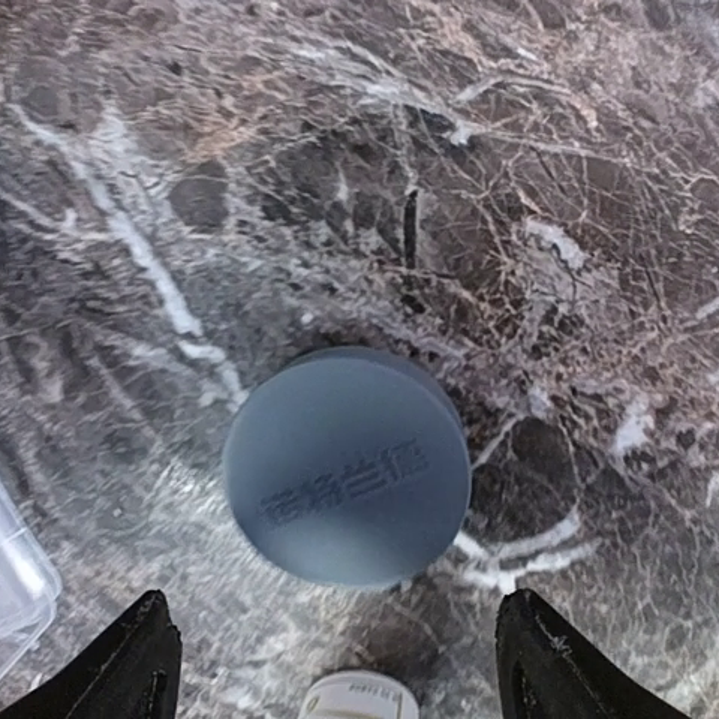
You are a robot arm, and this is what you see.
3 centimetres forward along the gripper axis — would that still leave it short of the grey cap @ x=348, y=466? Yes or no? No.
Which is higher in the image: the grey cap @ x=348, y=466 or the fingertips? The grey cap @ x=348, y=466.
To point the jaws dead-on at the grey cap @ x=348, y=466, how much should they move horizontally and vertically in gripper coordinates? Right: 0.2 centimetres; up: 2.6 centimetres.
